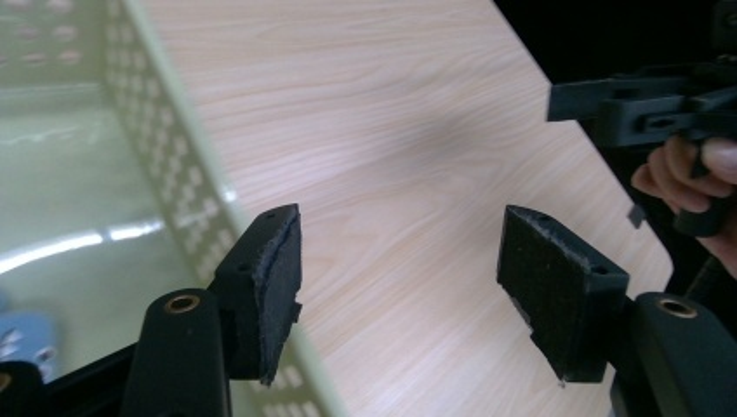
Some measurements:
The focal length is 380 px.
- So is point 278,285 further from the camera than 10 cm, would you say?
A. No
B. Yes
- A
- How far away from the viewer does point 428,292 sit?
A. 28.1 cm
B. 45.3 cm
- A
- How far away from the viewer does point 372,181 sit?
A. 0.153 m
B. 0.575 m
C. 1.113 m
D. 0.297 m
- D
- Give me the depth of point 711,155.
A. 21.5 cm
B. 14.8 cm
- A
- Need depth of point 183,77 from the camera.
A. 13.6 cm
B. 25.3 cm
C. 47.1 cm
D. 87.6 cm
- B
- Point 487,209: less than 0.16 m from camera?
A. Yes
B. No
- B
